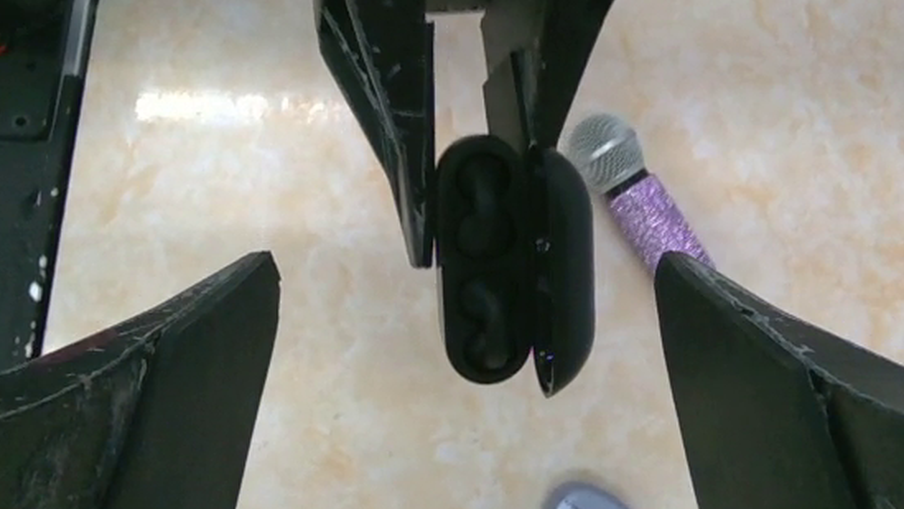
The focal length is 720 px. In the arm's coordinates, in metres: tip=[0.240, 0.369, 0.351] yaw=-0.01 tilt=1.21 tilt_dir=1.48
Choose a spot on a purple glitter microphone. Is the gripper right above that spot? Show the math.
Purple glitter microphone: pixel (605, 149)
Where the gripper would land: (358, 369)
Error right in the image ≈ 0.153 m
Error up in the image ≈ 0.144 m
Image right, in the arm's axes = (cos(yaw), sin(yaw)) = (cos(-0.01), sin(-0.01)) = (1.000, -0.010)
Image up, in the arm's axes = (-sin(yaw), cos(yaw)) = (0.010, 1.000)
Move = error right * image right + error up * image up = 0.153 * (1.000, -0.010) + 0.144 * (0.010, 1.000) = (0.154, 0.142) m
Target = tip + move = (0.240, 0.369) + (0.154, 0.142) = (0.394, 0.511) m
Distance to move = sqrt(0.154^2 + 0.142^2) = 0.209 m
Lined up (within 0.02 m)? 0.209 >= 0.02, so no
